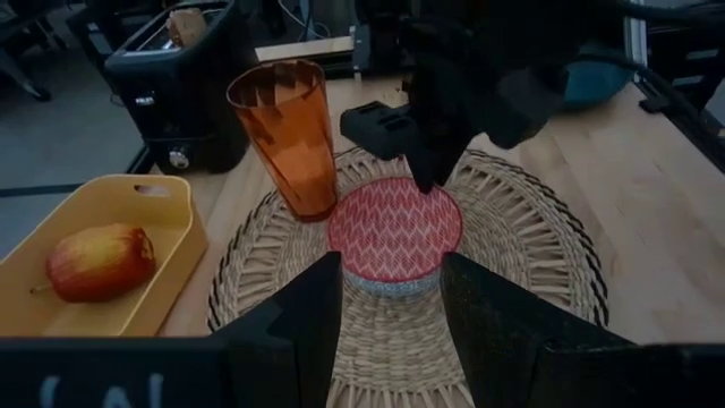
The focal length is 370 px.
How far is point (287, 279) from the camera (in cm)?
37.5
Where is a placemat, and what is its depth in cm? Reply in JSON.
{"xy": [399, 370], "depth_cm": 29.9}
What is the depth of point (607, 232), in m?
0.37
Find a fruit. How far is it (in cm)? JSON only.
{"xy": [99, 262], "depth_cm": 35.0}
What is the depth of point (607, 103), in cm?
51.3
